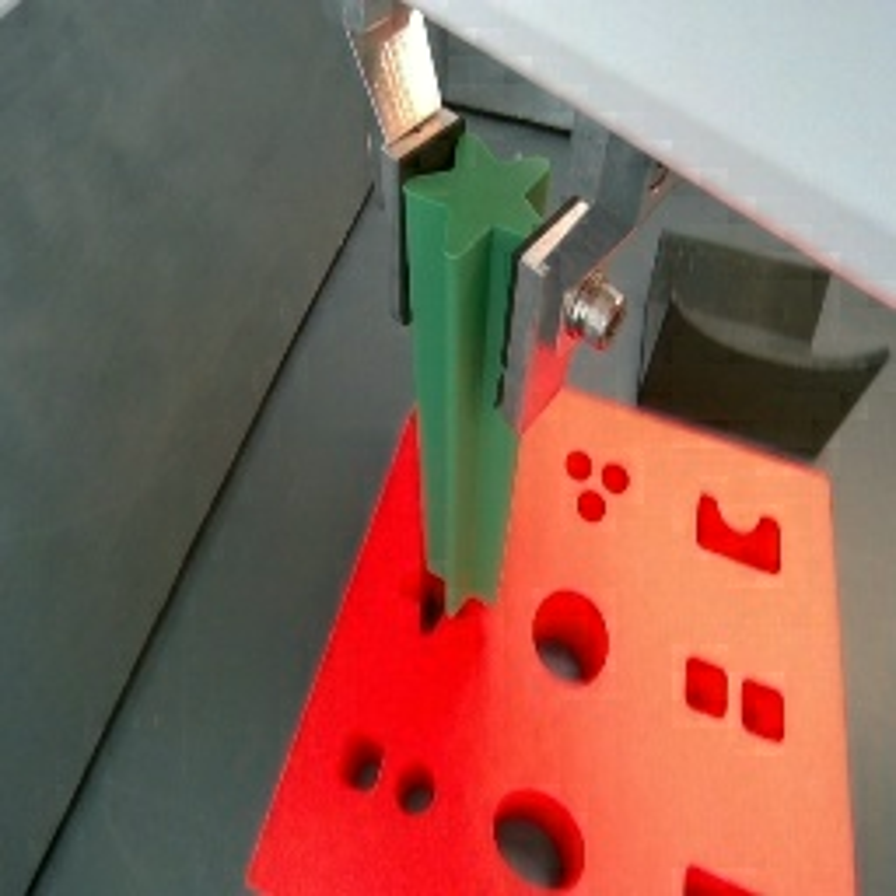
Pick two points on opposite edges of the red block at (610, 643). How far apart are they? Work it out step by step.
Physical size ≈ 23.7 cm
Edge pixels: (334, 643), (838, 643)
Size in the image = 838 − 334 = 504 px
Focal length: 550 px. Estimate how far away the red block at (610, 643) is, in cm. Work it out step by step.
Distance from the camera = focal length × physical size ÷ size in the image = 550 × 23.7 ÷ 504 = 25.9 cm
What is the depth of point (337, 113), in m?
0.465
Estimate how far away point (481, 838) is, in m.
0.222
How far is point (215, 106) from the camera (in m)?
0.374
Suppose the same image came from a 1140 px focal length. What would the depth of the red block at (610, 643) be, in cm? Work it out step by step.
Distance from the camera = focal length × physical size ÷ size in the image = 1140 × 23.7 ÷ 504 = 53.6 cm
